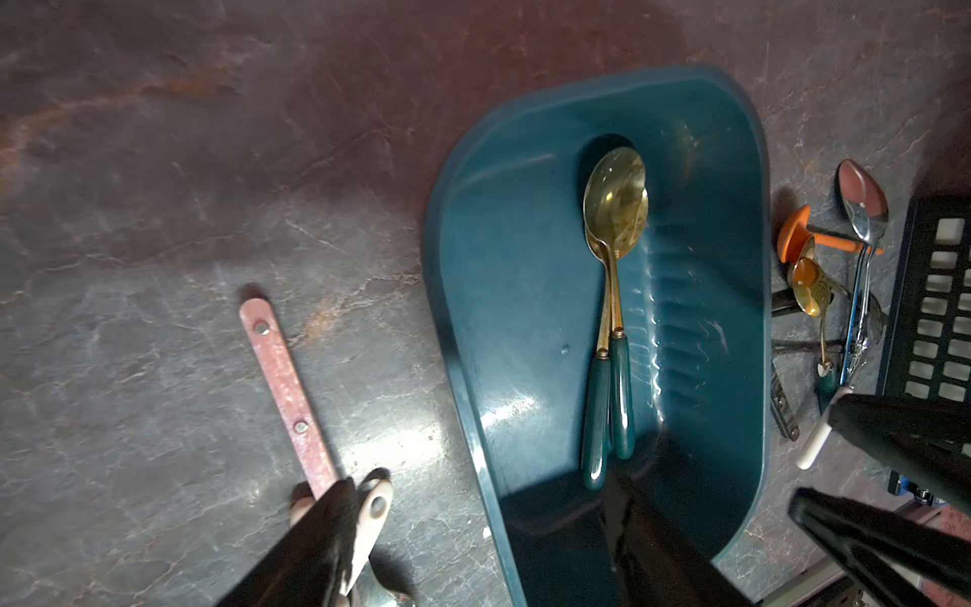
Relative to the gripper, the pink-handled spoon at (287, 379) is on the left.
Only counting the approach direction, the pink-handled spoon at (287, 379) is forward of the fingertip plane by 5.8 cm.
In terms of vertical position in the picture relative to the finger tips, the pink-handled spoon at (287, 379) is further up.
